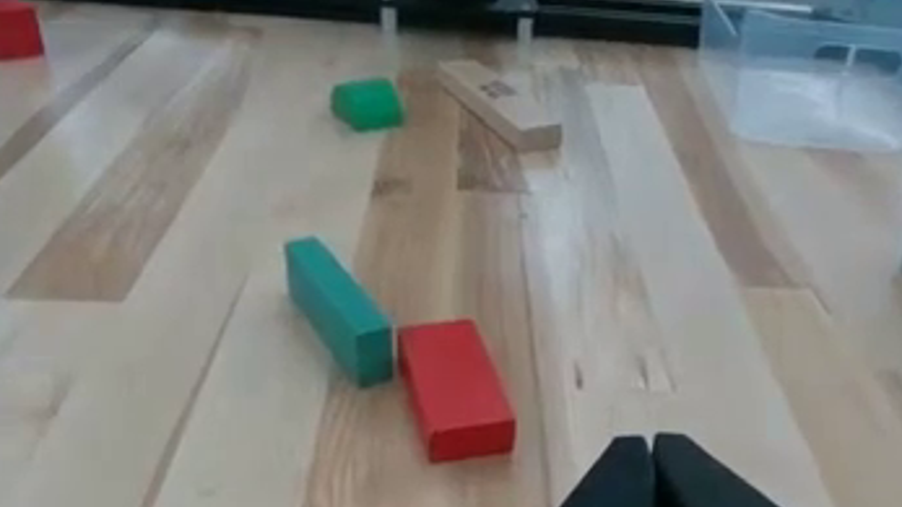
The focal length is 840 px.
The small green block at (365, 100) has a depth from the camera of 50.0 centimeters.
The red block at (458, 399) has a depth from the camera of 29.0 centimeters.
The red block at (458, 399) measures 3.3 centimeters across.
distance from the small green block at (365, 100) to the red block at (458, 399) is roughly 27.8 centimeters
